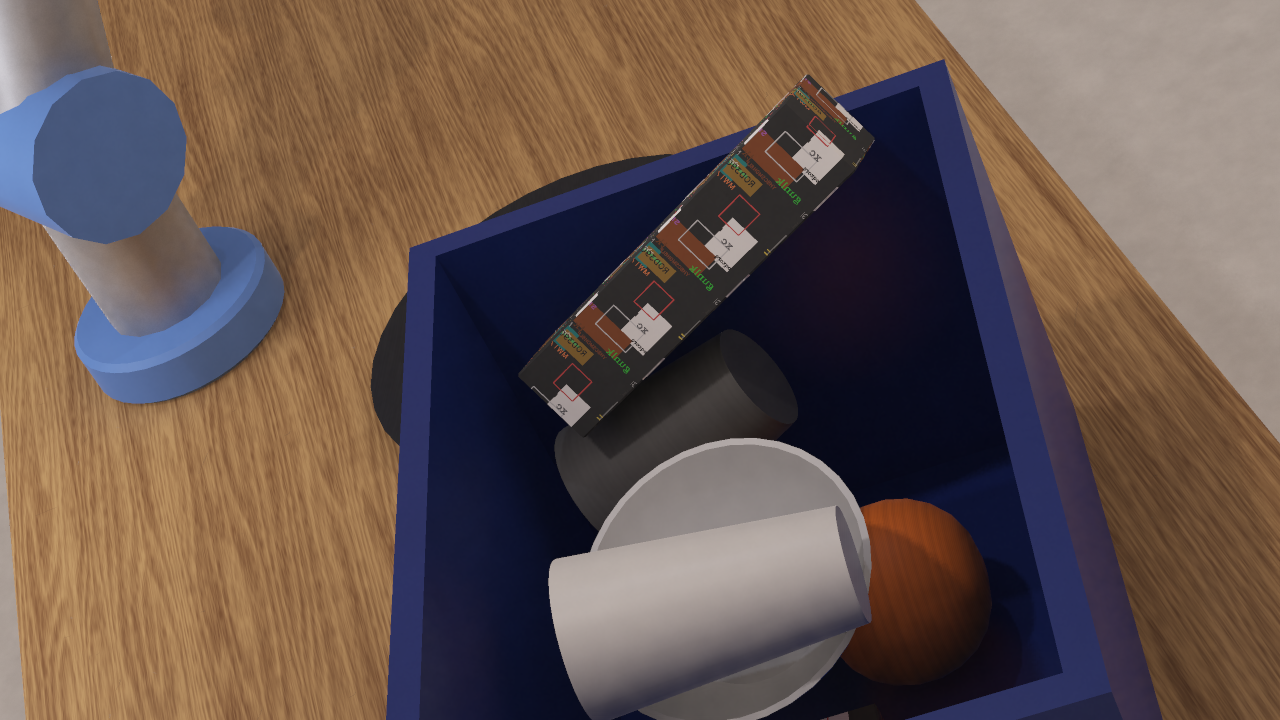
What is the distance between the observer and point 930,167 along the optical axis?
1092 millimetres

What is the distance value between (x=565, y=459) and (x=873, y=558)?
0.152m

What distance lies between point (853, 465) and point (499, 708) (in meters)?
0.287

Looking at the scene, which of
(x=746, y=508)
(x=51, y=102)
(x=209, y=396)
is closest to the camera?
(x=746, y=508)

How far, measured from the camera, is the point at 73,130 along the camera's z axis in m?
1.405

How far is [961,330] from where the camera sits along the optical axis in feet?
3.782

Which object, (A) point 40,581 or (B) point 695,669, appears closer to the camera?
(B) point 695,669

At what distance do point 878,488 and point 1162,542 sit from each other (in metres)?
0.155

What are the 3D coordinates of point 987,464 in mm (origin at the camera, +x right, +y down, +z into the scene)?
(171, 51, 1193)

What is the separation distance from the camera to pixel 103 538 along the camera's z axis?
1.434m

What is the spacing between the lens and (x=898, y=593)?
105.2 cm

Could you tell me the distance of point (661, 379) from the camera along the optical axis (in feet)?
3.615

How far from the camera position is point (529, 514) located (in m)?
1.123

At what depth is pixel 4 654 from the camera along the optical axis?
2.755m

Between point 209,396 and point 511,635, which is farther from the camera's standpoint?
point 209,396

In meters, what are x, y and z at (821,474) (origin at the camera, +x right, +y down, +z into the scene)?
(0.075, 0.047, 0.998)

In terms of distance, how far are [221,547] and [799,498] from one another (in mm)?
481
